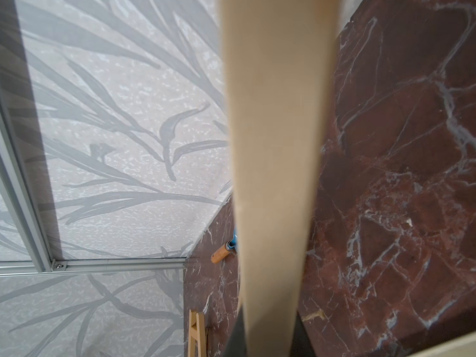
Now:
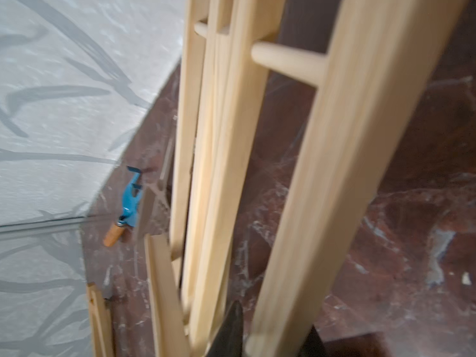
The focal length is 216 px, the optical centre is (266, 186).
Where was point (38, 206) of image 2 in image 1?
[161, 243]
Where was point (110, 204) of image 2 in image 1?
[217, 236]
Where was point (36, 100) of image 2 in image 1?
[189, 152]
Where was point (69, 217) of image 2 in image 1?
[177, 257]
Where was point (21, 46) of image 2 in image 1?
[194, 116]
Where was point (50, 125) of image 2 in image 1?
[190, 171]
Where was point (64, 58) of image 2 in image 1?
[213, 121]
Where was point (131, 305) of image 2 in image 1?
[229, 328]
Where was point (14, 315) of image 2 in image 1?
[131, 337]
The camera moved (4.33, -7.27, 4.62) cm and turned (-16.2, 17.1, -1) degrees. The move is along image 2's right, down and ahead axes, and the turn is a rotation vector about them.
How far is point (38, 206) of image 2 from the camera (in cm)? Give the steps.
Same point in image 1: (161, 243)
Lens distortion: small
Corrected for the turn = (161, 243) rotated by (16.2, -17.1, 1) degrees = (70, 183)
Shift in x = 70 - 38 = 32 px
Pixels from centre = 70 - 266 = -196 px
Depth = (focal length × move right - pixels from centre × move ahead) / shift = (216 × 4.33 - (-196) × 4.62) / 32 = (935.28 - (-905.52)) / 32 = 1840.8 / 32 = 57.5 cm
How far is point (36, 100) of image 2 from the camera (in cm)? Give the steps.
Same point in image 1: (189, 152)
Lens distortion: small, but non-square pixels can throw off triangulation
Estimated depth ≈ 30.4 cm
